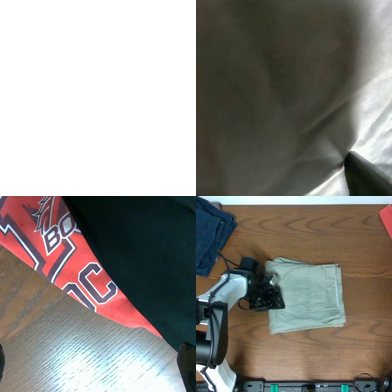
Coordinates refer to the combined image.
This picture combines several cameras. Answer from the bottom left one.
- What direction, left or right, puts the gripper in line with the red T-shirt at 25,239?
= left
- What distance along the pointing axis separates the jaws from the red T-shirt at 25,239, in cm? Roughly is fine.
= 13
